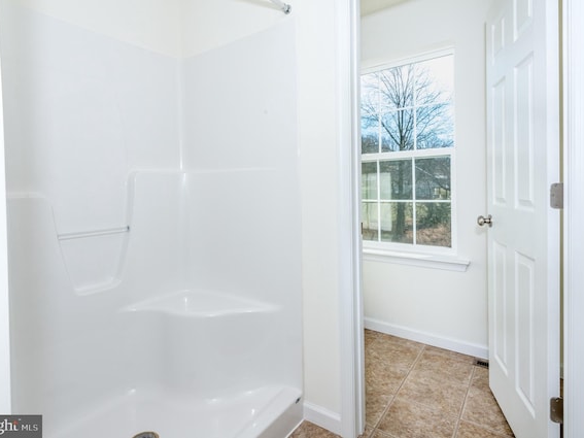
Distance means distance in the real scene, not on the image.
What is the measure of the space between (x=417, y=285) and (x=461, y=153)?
3.26 feet

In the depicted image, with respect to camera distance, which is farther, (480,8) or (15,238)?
(480,8)

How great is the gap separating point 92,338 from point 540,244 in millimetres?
1911

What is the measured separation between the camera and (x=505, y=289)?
1.47 metres

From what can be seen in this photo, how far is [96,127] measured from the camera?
1579mm

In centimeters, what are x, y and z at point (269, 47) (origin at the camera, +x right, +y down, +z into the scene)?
(-11, -85, 160)

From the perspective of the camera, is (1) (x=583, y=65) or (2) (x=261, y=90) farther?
(2) (x=261, y=90)

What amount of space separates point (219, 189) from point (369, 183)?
52.9 inches

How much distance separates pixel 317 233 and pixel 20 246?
1.22m

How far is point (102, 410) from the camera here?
1508mm

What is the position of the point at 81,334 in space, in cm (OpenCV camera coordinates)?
(-96, 52, 148)

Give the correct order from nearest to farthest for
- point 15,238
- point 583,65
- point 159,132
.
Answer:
point 583,65 < point 15,238 < point 159,132

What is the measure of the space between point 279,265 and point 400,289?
1228 millimetres

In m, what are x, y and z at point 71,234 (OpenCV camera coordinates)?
(-1.00, 0.07, 1.48)

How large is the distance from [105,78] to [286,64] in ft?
2.97

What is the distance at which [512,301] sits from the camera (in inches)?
54.4

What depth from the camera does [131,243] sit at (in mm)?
1724

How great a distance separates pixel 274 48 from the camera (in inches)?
62.1

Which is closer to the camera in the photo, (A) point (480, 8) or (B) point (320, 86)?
(B) point (320, 86)

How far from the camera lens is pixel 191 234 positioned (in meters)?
2.00

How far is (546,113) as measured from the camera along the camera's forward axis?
3.38 feet

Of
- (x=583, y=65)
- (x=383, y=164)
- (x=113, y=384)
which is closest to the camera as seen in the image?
(x=583, y=65)

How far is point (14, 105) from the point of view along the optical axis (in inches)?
51.7
